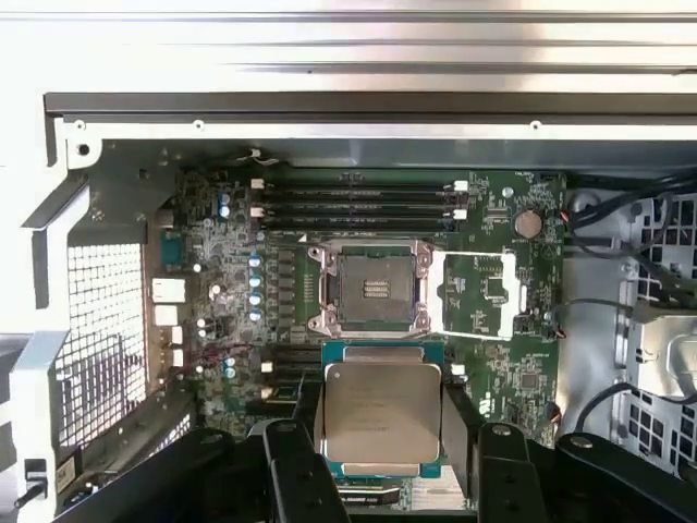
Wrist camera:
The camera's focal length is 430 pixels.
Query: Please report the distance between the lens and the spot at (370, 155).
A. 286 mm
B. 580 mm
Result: A.
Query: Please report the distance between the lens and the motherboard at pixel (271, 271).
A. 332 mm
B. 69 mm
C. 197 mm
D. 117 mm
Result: A.
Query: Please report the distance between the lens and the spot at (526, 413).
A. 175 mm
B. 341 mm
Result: B.
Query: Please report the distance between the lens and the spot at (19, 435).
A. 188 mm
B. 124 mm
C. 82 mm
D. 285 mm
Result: A.
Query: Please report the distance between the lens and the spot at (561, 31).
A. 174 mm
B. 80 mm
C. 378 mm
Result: A.
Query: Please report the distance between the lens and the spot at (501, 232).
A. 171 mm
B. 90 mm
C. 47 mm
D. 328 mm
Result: D.
